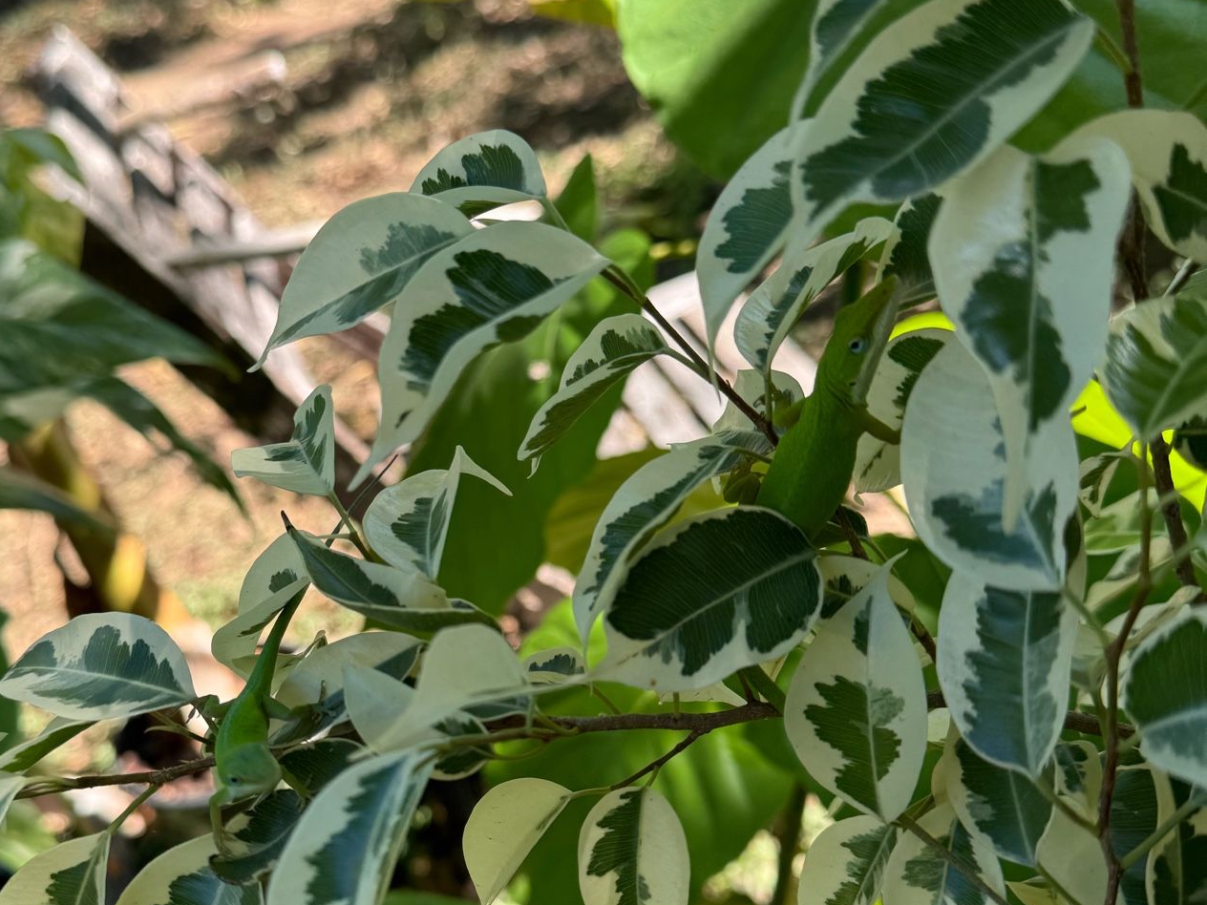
what depth is the wooden plank seen at x=176, y=242 at -> Around 2.04 m.
